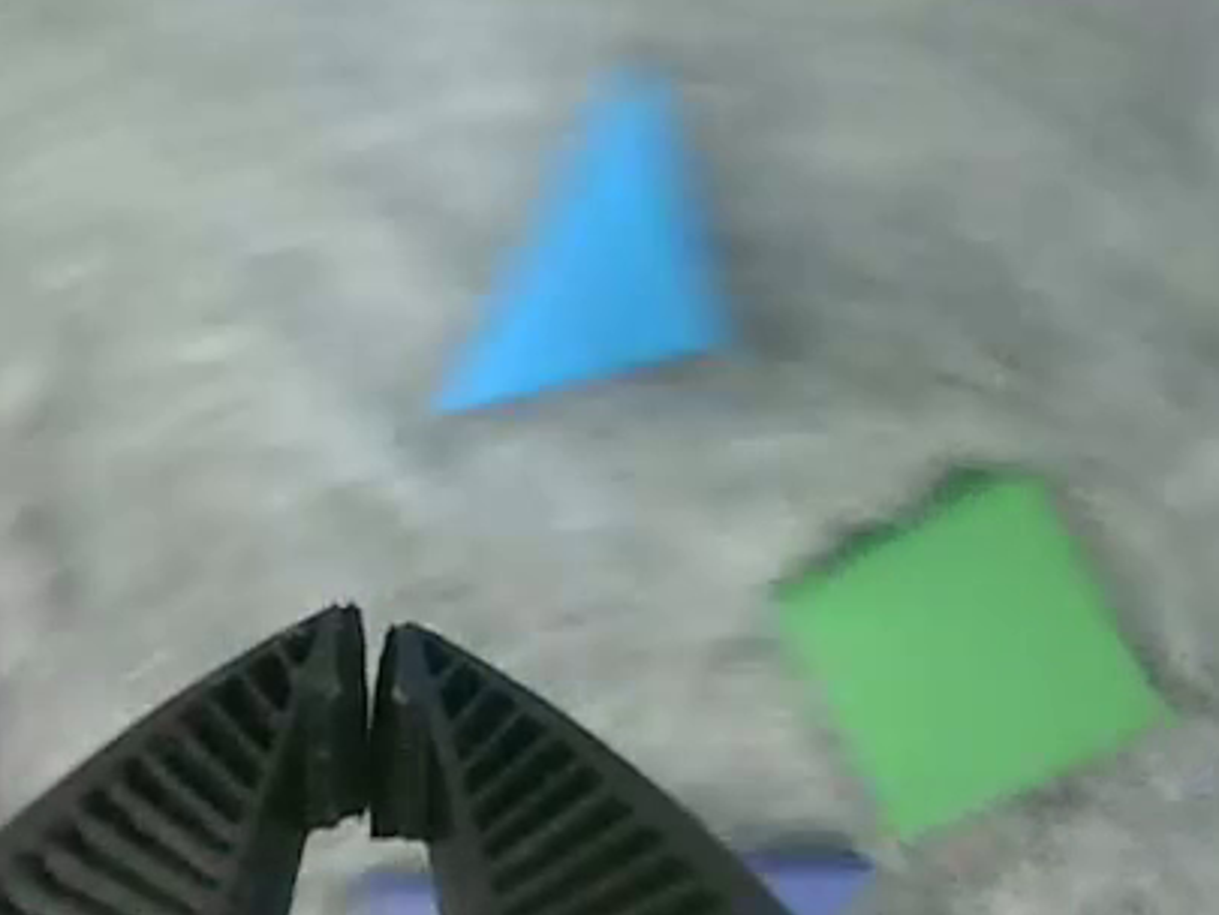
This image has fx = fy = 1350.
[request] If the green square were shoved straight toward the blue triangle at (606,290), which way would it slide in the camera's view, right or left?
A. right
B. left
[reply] B
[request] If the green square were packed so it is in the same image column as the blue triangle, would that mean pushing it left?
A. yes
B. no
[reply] A
